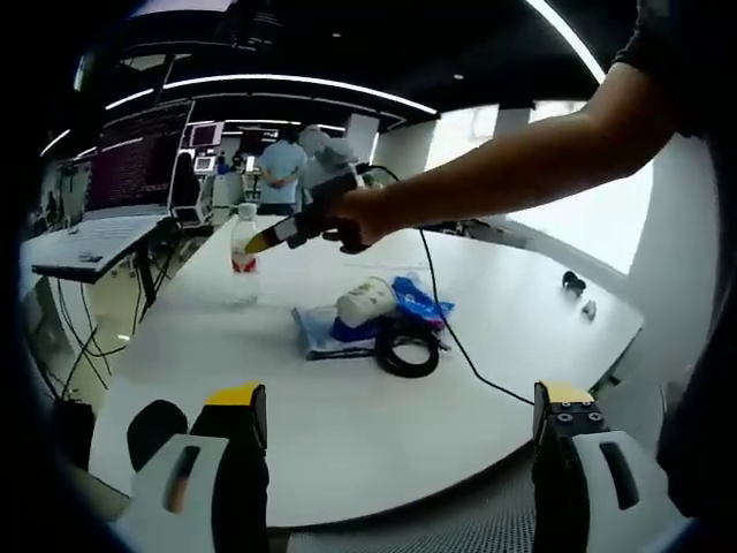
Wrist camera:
Q1. If a robot told to pick up whichever of the bottle seen at column 247, row 287 or the paper cup is on the right grabbed the wrong one, which did it grab?
A1. the bottle

Q2. To put the paper cup on the opposite side of the bottle seen at column 247, row 287 in the camera's view, should it be moved right or left?
A2. left

